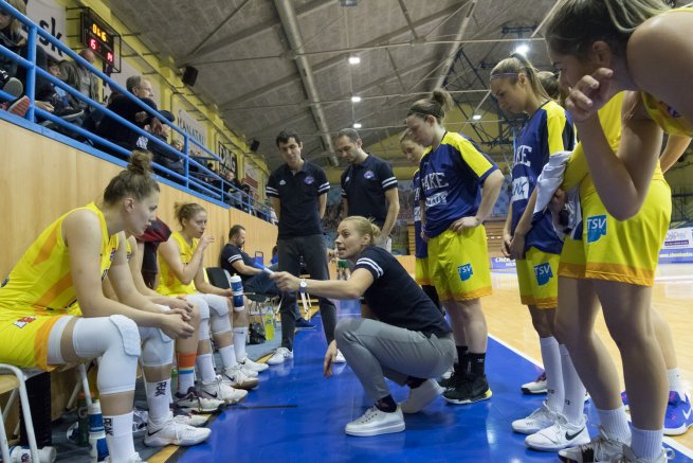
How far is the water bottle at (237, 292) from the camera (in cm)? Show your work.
Edge pixels: (234, 275), (240, 310)
Real span ≈ 25.7 cm
Span in the image = √((240 − 234)² + (310 − 275)²) = 36 px
Focal length ≈ 490 px
Distance from the camera = focal length × real span / span in the image = 490 × 25.7 / 36 = 349.8 cm
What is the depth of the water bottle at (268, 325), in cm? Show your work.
Edge pixels: (268, 306), (268, 340)
Real span ≈ 39.0 cm
Span in the image = 340 − 306 = 34 px
Distance from the camera = focal length × real span / span in the image = 490 × 39.0 / 34 = 562.1 cm
